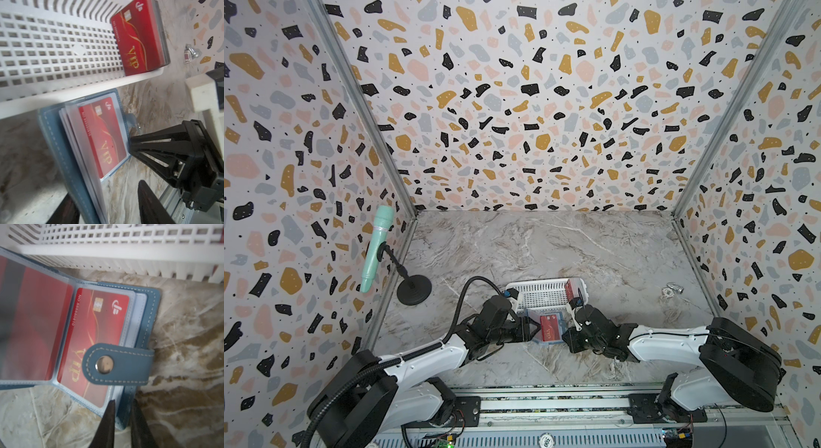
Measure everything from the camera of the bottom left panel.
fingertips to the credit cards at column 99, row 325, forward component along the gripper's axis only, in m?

Approx. 0.035 meters.

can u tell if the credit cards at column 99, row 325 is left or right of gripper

Left.

